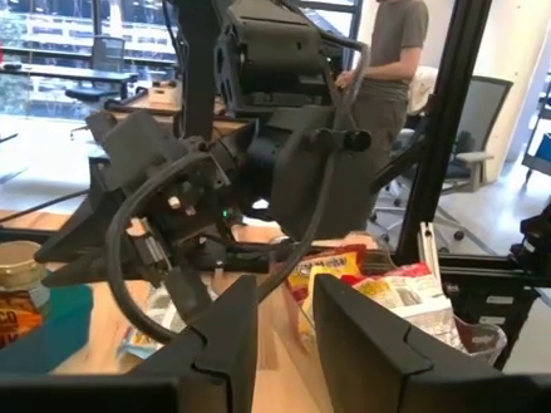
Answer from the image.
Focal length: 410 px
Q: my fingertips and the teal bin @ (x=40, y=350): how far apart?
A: It measures 39.2 centimeters.
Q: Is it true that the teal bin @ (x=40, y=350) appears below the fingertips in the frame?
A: Yes.
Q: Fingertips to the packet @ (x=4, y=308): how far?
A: That's about 37.2 centimeters.
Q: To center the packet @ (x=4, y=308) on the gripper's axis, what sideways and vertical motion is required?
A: Move 24.7 centimeters left and 15.0 centimeters down.
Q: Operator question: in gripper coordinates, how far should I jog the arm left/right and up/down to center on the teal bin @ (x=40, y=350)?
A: Shift 22.8 centimeters left and 20.6 centimeters down.
